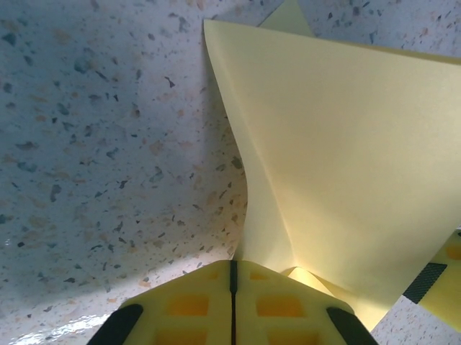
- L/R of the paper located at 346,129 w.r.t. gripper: Right
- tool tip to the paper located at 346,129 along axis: 12 millimeters
